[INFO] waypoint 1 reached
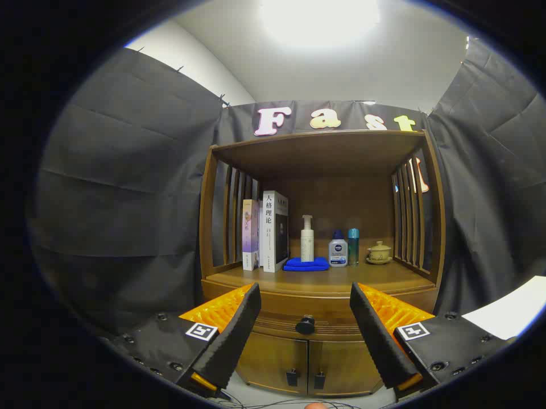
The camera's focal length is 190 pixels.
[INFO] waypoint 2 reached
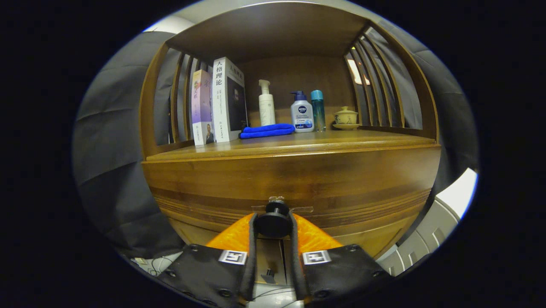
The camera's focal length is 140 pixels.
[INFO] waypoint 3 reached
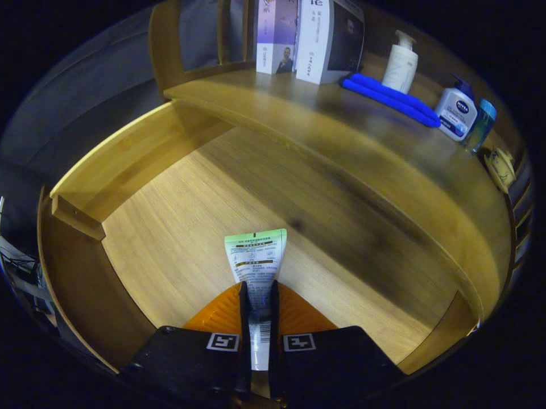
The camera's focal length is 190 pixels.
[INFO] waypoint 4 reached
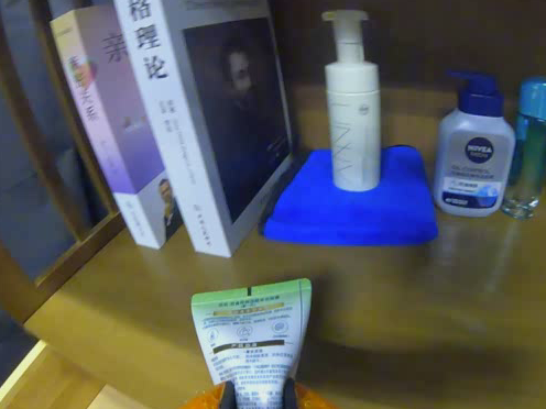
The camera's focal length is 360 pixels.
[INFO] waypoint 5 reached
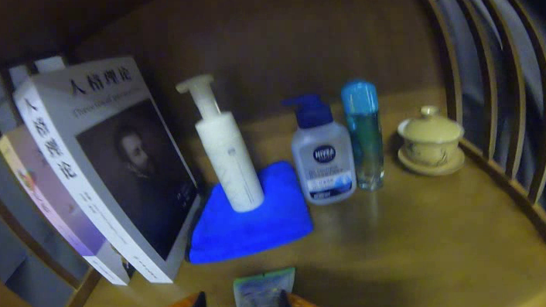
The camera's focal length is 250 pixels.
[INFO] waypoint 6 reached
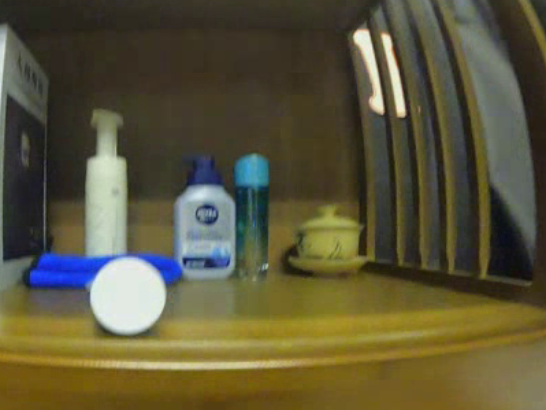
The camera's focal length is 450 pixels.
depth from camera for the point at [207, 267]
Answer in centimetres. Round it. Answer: 43
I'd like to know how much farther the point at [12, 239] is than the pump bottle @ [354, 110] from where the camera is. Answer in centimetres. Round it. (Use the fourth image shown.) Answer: 39
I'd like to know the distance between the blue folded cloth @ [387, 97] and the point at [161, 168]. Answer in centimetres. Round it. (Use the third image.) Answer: 32
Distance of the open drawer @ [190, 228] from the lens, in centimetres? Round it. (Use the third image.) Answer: 19
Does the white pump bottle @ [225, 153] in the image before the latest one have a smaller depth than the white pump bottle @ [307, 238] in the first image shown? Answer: yes
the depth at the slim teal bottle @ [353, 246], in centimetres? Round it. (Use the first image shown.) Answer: 53
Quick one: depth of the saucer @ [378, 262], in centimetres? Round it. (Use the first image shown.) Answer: 49
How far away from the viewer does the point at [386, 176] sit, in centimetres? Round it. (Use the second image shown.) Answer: 14
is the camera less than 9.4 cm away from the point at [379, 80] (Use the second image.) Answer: no
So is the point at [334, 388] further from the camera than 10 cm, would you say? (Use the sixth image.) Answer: yes
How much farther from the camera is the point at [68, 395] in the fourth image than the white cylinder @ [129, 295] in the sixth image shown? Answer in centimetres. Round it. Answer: 5
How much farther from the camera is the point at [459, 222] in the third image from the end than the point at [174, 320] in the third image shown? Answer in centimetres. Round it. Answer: 14
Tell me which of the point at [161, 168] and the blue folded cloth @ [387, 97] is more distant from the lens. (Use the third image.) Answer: point at [161, 168]
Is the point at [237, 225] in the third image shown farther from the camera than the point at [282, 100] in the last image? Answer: no
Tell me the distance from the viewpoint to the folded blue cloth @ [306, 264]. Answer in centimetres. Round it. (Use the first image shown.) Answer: 51
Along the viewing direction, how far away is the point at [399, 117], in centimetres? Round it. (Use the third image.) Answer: 15
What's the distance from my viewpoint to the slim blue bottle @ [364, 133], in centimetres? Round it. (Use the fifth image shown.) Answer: 25
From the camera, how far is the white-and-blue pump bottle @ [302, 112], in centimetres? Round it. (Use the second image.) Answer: 36
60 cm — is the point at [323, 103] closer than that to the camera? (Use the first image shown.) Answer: no
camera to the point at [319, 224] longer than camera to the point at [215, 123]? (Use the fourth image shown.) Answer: yes
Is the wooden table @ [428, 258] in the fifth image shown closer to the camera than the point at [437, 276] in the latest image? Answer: yes
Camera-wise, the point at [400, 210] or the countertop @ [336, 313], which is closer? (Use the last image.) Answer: countertop @ [336, 313]
